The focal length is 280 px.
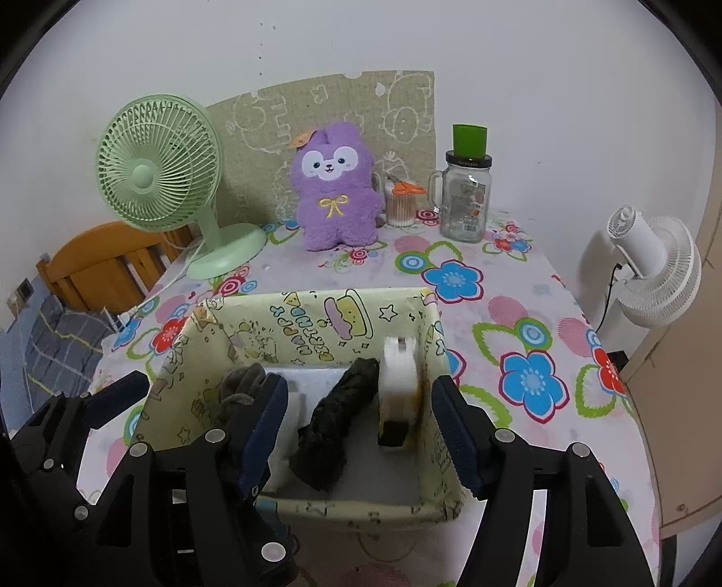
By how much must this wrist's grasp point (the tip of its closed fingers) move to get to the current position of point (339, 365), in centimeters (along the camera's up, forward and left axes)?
(-1.4, 11.7, 1.9)

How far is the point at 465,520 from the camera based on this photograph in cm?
15.3

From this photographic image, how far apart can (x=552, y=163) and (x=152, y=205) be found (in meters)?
0.73

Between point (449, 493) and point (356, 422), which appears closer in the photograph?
point (449, 493)

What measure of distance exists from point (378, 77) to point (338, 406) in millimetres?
498

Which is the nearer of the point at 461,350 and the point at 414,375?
the point at 414,375

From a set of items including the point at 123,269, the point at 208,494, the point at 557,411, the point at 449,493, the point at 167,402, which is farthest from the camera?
the point at 123,269

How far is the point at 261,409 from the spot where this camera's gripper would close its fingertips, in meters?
0.05

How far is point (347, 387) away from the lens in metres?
0.20

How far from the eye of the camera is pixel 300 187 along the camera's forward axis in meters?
0.41

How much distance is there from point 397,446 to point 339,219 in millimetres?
327

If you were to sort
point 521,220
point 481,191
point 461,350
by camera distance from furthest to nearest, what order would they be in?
point 521,220
point 481,191
point 461,350

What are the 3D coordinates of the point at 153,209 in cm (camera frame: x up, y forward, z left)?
(14.1, 29.5, 28.9)

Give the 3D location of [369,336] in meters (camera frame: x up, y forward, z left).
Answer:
(-0.022, 0.223, -0.008)

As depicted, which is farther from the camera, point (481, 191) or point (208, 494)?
point (481, 191)

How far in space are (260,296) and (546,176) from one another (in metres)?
0.60

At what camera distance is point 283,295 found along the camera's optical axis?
0.684ft

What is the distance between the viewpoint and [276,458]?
0.594 feet

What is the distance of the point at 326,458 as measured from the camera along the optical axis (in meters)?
0.16

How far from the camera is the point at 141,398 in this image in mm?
135

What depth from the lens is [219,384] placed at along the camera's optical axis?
22.2cm

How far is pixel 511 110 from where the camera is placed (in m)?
0.36

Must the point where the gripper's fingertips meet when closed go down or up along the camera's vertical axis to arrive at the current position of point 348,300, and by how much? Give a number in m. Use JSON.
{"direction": "up", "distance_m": 0.043}

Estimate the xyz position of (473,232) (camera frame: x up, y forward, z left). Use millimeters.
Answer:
(120, 399, -179)

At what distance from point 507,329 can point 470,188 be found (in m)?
0.21

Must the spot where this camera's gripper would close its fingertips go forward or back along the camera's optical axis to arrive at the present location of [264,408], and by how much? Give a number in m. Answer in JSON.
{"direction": "back", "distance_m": 0.038}

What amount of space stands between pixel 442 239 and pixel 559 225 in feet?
1.19
